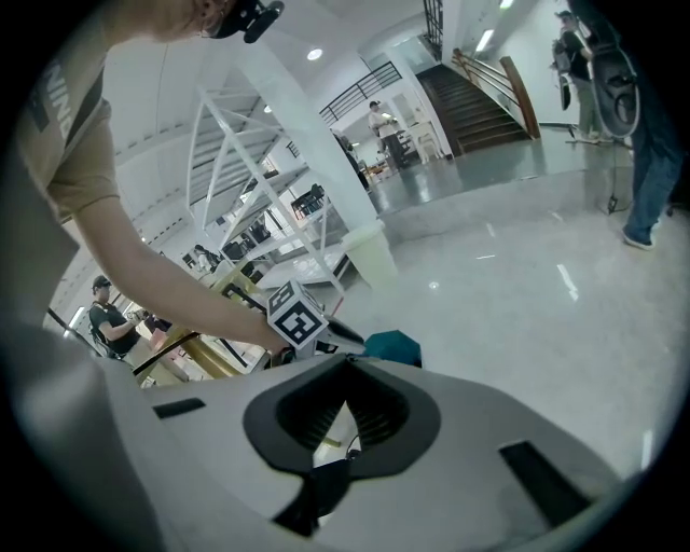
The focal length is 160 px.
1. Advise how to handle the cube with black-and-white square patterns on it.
Hold it gently without covering or scratching the patterns
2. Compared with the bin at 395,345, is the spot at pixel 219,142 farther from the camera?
yep
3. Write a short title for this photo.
Gripper's view of a busy workspace
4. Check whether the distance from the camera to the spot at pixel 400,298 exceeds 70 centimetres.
yep
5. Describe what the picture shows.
A fisheye view past a gripper shows a person's arm beside a patterned marker cube, with other people, a staircase and white metal racks in a bright indoor space with a shiny floor.
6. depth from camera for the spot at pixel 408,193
about 156.8 centimetres
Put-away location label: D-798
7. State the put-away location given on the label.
D-798
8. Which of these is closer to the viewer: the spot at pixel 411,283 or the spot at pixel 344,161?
the spot at pixel 411,283
